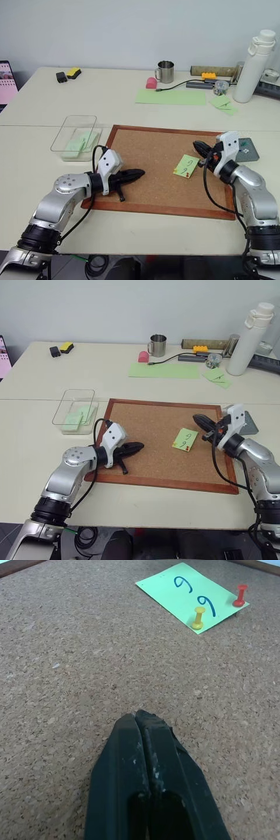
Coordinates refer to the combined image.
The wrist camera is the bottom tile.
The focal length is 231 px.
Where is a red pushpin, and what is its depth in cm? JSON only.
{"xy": [239, 596], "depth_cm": 16.8}
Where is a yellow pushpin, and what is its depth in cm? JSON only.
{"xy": [197, 616], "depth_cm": 15.2}
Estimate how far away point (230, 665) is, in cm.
13.5
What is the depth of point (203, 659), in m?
0.14
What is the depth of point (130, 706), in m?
0.11
